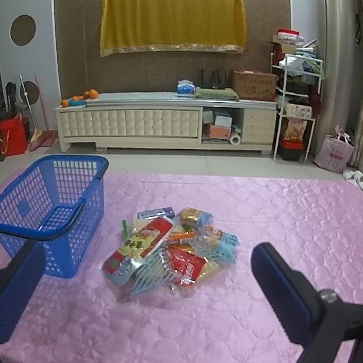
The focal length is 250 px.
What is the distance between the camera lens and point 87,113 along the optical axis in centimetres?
171.3

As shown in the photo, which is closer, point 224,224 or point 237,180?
point 224,224

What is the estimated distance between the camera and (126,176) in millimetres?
695

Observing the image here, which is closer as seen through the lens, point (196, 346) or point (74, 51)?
point (196, 346)

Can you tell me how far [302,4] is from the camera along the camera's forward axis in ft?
5.052

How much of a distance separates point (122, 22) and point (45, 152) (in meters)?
1.257

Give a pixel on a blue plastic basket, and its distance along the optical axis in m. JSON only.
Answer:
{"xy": [50, 212], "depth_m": 0.524}

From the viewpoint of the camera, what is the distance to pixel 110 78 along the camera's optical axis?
1.926 m

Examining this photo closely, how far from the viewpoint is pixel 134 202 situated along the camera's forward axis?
1.943ft

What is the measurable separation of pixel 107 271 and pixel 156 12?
1886 mm

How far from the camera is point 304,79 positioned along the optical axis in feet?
5.201

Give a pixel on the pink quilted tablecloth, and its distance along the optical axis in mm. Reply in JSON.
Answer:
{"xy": [166, 333], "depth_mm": 309}

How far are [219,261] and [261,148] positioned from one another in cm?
159.8

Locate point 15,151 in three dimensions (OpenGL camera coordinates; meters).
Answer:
(-1.445, 0.259, -1.788)

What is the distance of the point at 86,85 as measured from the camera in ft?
6.397

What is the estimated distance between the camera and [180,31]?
5.468 feet

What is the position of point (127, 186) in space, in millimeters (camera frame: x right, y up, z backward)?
(-144, -14, -652)

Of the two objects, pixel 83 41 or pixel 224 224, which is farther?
pixel 83 41

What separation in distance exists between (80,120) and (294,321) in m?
1.925
